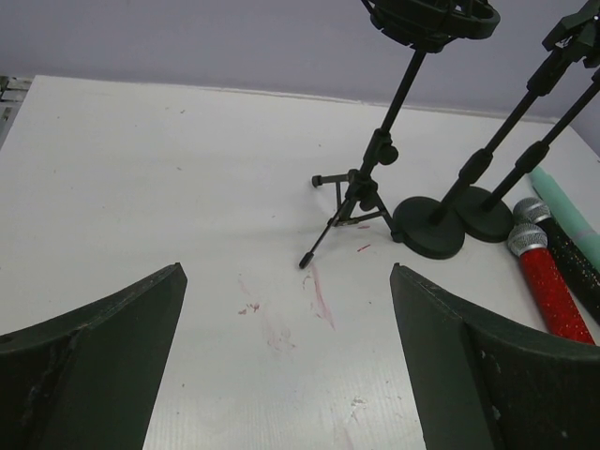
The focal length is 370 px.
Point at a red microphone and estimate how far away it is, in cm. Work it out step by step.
Pixel: (528, 239)
Endpoints: (534, 295), (563, 281)
Size in pixels = √((563 − 534)² + (295 − 281)²) = 32 px
True size ≈ 4.2 cm
Distance = focal length × true size / size in pixels = 370 × 4.2 / 32 = 48.6 cm
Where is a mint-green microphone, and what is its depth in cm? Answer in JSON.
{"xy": [565, 213], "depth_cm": 60.4}
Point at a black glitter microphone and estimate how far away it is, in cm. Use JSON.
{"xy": [582, 278], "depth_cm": 51.5}
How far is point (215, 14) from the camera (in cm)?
56.9
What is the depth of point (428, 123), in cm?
73.7
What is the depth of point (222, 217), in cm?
48.5
